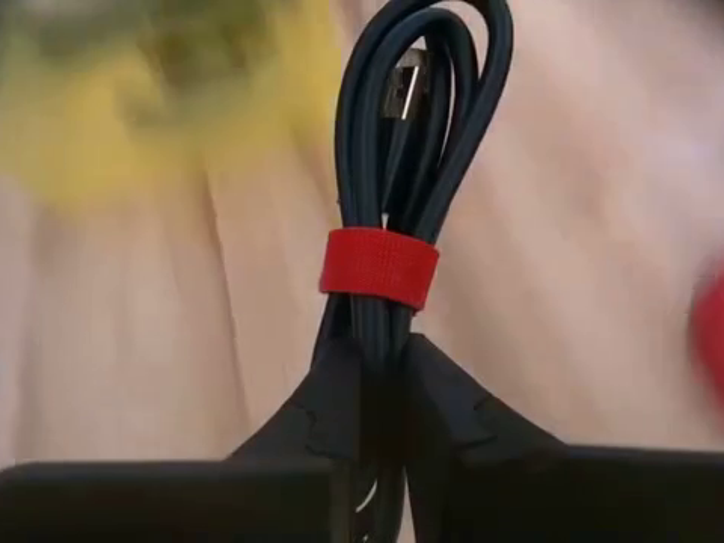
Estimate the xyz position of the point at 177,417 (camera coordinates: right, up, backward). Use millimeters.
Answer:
(-102, -80, -261)

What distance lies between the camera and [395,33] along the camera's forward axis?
0.339 ft

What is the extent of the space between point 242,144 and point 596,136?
0.237 meters

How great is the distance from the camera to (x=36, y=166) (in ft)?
1.010

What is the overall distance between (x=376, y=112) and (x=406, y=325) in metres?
0.045

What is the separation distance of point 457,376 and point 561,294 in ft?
0.690

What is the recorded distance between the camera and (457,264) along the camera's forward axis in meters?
0.291

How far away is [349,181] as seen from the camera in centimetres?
10.3

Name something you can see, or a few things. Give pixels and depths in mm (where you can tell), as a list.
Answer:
- black USB cable (412, 136)
- red strap (377, 267): 97 mm

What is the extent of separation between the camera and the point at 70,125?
1.295 feet

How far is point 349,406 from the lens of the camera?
0.236 feet

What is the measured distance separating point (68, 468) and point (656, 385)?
269 mm

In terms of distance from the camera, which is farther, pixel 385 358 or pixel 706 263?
pixel 706 263

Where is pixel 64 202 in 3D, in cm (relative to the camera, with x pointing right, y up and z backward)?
(-21.9, 5.0, -34.2)

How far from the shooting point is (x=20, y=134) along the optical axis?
33.9 centimetres

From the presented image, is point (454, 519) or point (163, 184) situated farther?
point (163, 184)

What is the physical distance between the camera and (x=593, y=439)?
235 mm

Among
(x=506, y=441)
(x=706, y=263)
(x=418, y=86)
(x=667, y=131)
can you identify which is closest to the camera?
(x=506, y=441)
